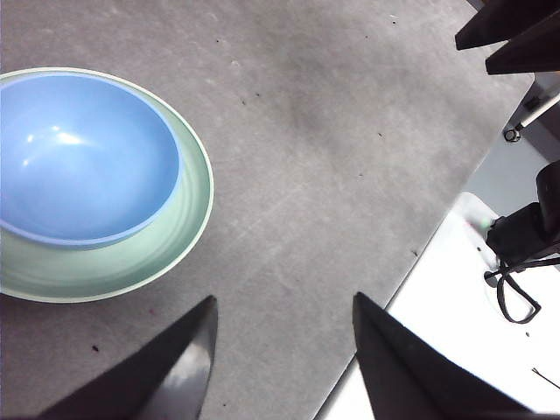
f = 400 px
If the picture stays fixed, which way must the frame move to put the blue bowl at x=90, y=155 in the centre, left or right?
A. right
B. left

B

Laying a cloth over one half of the frame, left or right, which half leaves the part of the green plate at x=41, y=273 covered?
A. right
B. left

B

